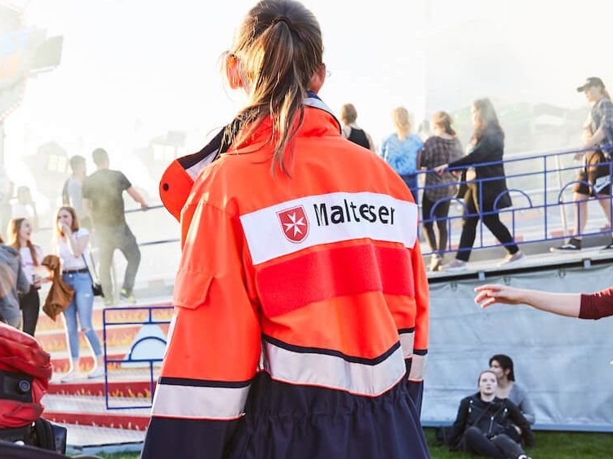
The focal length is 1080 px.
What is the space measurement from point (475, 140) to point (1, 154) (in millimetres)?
7551

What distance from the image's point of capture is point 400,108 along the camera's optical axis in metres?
11.6

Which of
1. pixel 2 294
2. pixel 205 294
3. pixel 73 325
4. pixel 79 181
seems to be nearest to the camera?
pixel 205 294

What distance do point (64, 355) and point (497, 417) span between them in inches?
215

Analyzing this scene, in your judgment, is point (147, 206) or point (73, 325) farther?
point (147, 206)

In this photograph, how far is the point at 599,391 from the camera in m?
9.07

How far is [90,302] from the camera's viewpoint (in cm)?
1084

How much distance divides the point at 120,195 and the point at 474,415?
250 inches

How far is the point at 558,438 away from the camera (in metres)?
9.01

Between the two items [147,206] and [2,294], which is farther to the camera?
[147,206]

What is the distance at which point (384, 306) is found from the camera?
8.10ft

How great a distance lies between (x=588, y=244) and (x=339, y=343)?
30.8 ft

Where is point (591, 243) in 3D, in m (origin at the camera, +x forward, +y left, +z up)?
(11.35, -2.96, -0.15)

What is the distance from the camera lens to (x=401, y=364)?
2539mm

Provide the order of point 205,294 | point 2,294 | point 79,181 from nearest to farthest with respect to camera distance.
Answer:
1. point 205,294
2. point 2,294
3. point 79,181

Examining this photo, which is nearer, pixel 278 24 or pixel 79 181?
pixel 278 24

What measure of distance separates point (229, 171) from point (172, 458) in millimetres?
629

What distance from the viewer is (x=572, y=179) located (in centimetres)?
1238

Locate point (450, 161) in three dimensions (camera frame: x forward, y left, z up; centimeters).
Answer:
(1135, -150, 71)

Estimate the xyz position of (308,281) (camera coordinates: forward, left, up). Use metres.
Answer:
(2.35, 0.00, -0.11)

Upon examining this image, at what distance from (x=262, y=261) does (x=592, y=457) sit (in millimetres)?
6476

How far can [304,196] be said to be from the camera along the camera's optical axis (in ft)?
7.89

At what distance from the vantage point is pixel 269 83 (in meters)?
2.50
